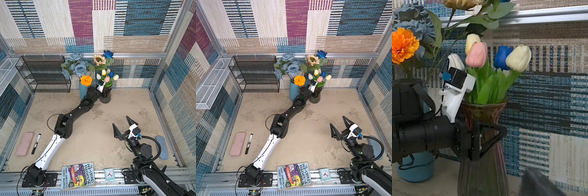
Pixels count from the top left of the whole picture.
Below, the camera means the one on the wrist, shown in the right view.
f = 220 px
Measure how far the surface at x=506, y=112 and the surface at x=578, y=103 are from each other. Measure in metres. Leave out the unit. 0.162
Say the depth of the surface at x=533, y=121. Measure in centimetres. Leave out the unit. 65.9
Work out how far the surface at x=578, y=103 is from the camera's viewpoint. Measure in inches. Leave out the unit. 24.8
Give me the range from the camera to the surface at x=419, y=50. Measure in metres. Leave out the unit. 0.500
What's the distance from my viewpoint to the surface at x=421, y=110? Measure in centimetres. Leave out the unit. 37.3
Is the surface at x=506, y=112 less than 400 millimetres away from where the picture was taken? no
